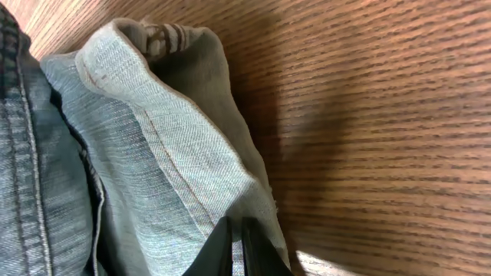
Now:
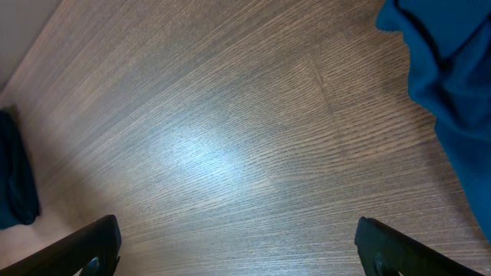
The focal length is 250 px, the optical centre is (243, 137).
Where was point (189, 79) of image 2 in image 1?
out of view
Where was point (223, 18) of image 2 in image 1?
out of view
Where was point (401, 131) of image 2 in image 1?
out of view
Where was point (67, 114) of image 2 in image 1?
out of view
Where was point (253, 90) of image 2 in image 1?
out of view
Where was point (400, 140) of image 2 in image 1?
out of view
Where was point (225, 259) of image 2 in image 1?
out of view
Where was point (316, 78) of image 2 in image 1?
out of view
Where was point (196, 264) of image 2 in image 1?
out of view
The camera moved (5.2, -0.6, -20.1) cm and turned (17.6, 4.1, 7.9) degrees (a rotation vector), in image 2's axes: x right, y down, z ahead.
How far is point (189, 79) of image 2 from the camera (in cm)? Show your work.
Same point in image 1: out of view, so can't triangulate
Depth ~ 28.1 cm
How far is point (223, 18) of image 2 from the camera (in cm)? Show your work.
Same point in image 1: out of view, so can't triangulate
Depth ~ 25.3 cm
